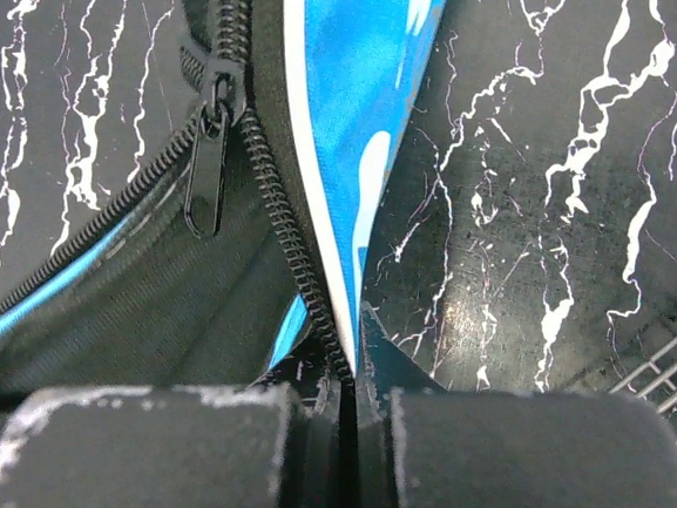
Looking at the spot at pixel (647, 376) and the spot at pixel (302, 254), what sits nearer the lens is the spot at pixel (302, 254).
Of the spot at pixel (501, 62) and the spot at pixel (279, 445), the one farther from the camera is the spot at pixel (501, 62).
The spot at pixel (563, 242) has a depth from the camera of 26.5cm.
